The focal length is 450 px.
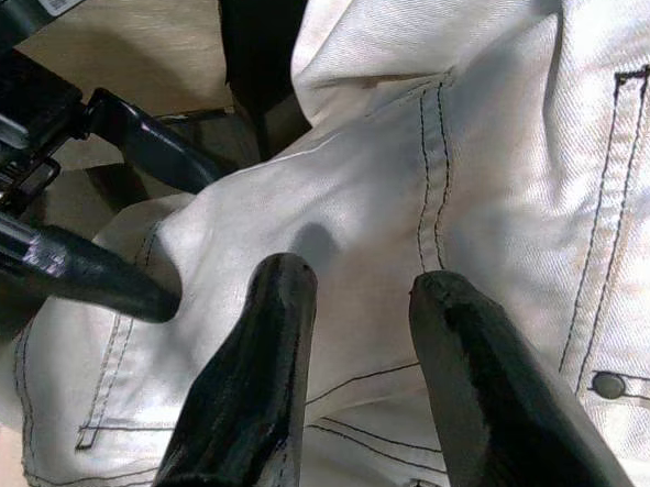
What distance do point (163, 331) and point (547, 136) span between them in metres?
0.155

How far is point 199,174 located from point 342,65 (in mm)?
86

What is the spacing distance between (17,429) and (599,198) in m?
0.265

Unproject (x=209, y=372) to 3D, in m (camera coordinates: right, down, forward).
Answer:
(-0.017, 0.019, 0.067)

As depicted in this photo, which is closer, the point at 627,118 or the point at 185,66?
the point at 627,118

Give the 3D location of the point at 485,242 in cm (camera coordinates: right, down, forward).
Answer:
(4.5, 0.0, 12.4)

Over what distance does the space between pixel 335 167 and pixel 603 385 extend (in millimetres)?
112

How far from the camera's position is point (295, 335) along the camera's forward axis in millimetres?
73

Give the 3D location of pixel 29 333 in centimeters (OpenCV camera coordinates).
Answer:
(-14.0, 4.3, 21.1)

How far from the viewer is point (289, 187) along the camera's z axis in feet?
0.597

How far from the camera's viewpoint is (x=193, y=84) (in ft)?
1.367

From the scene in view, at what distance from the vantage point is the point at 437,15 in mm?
162

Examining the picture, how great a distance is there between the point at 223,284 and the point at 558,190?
12.4cm

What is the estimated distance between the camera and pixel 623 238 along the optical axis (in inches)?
4.21

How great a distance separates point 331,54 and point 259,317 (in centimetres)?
15.8

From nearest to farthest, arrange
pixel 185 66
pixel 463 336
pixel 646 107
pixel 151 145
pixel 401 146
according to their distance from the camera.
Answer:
pixel 463 336 → pixel 646 107 → pixel 401 146 → pixel 151 145 → pixel 185 66

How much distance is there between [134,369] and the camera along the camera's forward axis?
18.3 cm

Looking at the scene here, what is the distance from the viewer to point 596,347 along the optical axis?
0.352ft

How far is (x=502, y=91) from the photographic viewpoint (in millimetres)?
126

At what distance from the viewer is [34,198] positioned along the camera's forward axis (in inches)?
6.94

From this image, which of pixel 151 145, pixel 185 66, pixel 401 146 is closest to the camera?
pixel 401 146

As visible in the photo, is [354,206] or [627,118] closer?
[627,118]

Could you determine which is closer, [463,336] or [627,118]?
[463,336]
